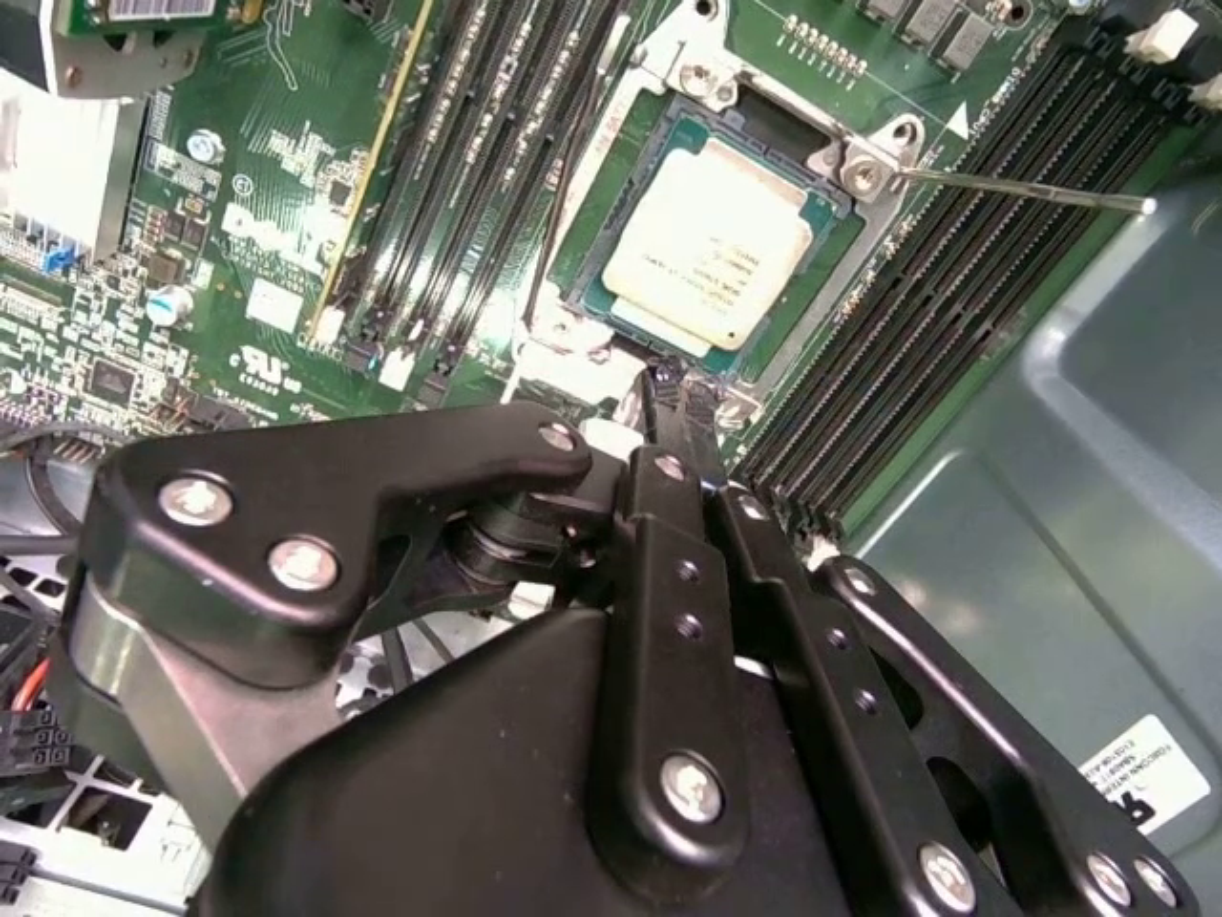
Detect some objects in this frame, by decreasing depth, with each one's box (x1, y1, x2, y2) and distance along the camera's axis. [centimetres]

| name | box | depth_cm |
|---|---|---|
| green motherboard | [0, 0, 1211, 527] | 19.1 |
| black RAM slot | [439, 0, 624, 373] | 18.6 |
| black RAM slot | [332, 0, 512, 311] | 18.1 |
| black RAM slot | [374, 2, 537, 338] | 17.8 |
| black RAM slot | [737, 23, 1199, 514] | 17.6 |
| black RAM slot | [409, 0, 584, 331] | 16.9 |

